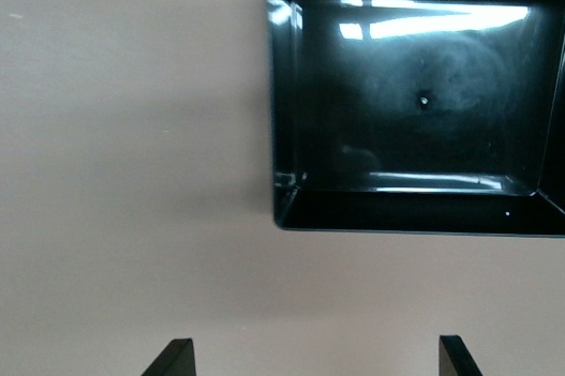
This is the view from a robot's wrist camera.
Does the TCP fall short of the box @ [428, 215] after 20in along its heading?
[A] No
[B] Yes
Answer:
[A] No
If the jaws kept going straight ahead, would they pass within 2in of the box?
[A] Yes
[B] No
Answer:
[B] No
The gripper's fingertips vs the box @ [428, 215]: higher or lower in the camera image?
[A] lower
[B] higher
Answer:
[A] lower
